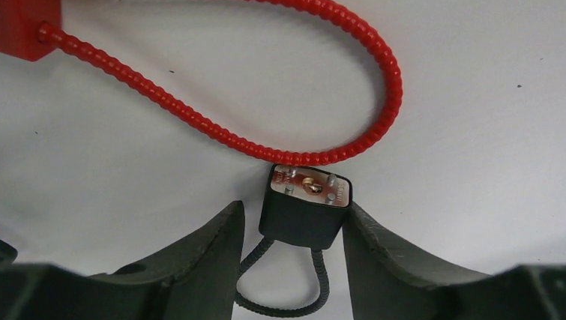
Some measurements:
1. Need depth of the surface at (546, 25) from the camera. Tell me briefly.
Looks like 9.2cm.
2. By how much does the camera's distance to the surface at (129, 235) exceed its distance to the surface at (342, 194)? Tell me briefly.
Approximately 5.0cm.
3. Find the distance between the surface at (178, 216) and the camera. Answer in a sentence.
I'd say 16.3cm.
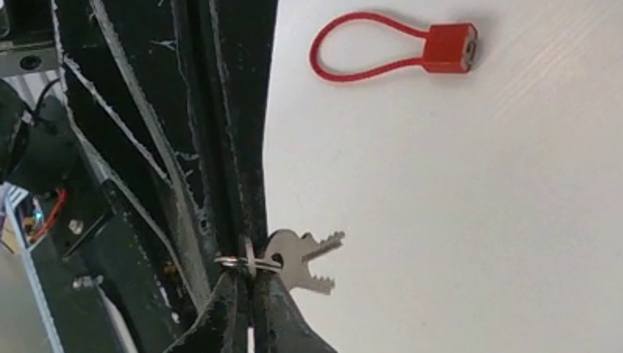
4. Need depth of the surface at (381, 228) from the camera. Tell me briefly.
Looks like 48.0cm.
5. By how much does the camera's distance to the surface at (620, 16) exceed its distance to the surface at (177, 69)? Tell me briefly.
Approximately 31.1cm.
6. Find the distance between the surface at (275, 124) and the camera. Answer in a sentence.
I'd say 56.3cm.
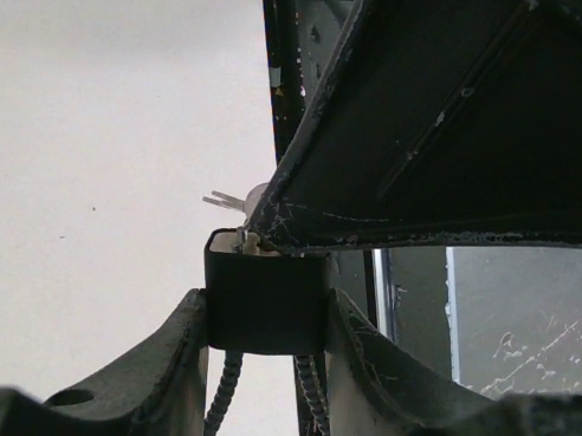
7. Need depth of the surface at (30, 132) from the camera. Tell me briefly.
Looks like 26.1cm.
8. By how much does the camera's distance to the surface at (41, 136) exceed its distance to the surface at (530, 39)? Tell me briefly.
Approximately 18.1cm.
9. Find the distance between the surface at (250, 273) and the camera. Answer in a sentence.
I'd say 13.0cm.
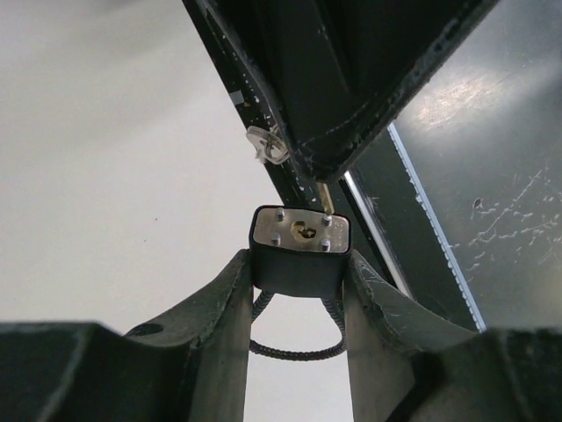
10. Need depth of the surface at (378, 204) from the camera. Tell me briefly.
Looks like 40.8cm.
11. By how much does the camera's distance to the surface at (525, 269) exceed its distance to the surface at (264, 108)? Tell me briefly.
Approximately 7.4cm.
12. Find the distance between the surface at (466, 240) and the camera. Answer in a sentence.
I'd say 43.6cm.
